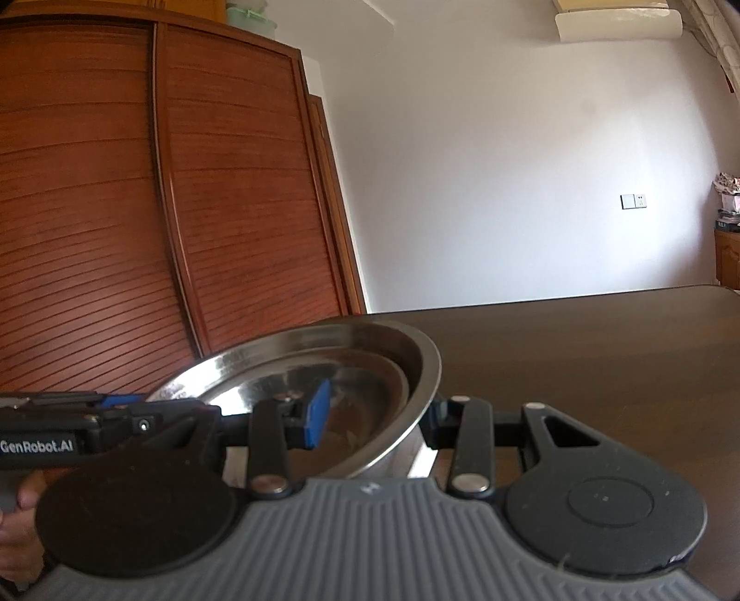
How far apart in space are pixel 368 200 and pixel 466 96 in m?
0.993

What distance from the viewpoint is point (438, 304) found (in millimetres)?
2284

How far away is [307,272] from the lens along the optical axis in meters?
1.317

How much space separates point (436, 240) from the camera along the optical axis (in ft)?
7.099

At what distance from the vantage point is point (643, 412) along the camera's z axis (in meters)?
0.154

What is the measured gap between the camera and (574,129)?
1519mm

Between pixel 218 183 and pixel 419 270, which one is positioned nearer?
pixel 218 183

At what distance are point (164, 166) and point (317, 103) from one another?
177.2cm

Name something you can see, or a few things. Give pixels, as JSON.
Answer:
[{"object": "large bowl", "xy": [416, 370]}]

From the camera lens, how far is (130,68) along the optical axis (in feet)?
2.103

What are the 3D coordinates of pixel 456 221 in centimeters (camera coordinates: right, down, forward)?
(52.4, -51.6, 206.3)

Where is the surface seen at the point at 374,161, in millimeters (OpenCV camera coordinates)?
(10, -978, 2209)

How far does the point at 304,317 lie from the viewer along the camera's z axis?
1290 millimetres

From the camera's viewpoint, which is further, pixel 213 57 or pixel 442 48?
pixel 442 48

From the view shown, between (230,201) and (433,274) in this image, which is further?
(433,274)

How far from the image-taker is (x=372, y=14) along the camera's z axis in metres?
1.627

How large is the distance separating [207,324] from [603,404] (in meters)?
0.980

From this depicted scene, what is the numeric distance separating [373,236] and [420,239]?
0.357 meters
